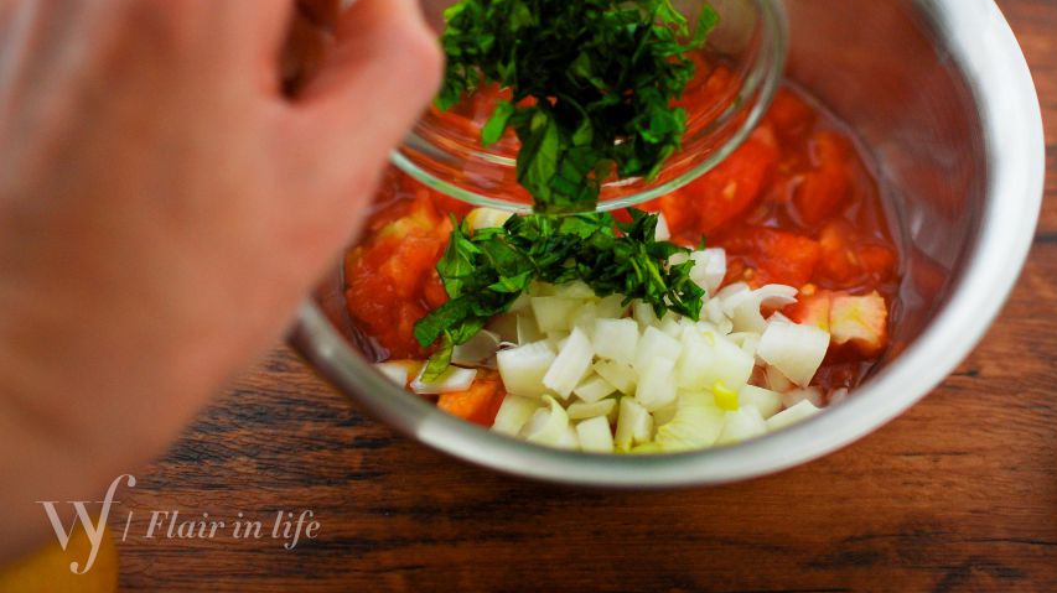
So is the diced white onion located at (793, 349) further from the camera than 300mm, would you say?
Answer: yes
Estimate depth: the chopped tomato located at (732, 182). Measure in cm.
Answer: 46.4cm
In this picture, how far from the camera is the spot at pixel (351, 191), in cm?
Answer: 30.7cm
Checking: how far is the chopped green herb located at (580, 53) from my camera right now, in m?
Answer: 0.399m
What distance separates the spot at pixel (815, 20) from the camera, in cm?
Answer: 48.1cm
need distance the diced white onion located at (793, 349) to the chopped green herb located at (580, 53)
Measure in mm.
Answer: 96mm
